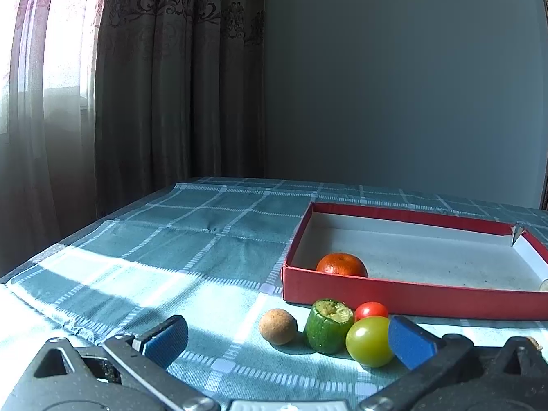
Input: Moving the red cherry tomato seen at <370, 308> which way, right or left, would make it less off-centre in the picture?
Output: left
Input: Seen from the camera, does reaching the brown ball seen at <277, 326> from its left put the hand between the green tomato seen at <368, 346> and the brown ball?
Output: no
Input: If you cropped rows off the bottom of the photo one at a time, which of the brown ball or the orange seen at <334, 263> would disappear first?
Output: the brown ball
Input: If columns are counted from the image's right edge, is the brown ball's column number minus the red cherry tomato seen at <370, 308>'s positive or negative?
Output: positive
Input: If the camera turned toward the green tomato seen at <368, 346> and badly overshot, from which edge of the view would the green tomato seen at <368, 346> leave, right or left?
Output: left
